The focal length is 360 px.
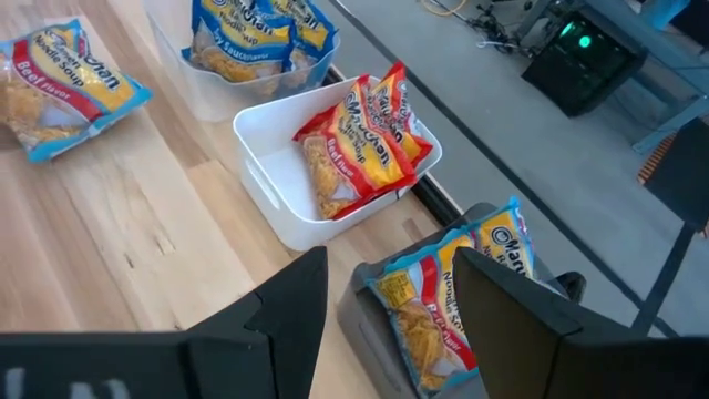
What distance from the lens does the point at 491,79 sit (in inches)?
87.15

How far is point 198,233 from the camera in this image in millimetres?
352

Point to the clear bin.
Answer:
(205,82)

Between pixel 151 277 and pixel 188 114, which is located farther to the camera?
pixel 188 114

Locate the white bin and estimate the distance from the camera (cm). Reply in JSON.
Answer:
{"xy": [290, 211], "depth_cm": 31.3}

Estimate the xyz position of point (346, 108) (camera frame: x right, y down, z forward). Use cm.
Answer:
(-1.6, -9.9, 38.0)

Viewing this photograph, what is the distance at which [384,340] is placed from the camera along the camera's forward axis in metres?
0.34

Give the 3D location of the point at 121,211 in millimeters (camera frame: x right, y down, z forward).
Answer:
(-230, 9, 339)

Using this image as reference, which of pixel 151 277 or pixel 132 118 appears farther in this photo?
pixel 132 118

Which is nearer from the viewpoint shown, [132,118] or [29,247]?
[29,247]

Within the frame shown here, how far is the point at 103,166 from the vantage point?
356mm

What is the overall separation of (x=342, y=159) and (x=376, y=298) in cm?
14.5

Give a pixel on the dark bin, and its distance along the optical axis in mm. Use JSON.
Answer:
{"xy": [371, 326], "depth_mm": 311}

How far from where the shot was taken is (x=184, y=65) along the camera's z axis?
0.37m

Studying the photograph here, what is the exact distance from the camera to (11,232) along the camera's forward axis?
0.980 ft

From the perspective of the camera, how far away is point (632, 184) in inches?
82.40

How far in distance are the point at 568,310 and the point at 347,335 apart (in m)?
0.29

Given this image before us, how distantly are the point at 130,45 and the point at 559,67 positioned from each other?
2403mm

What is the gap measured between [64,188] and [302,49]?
31.0 cm

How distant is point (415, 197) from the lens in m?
0.47
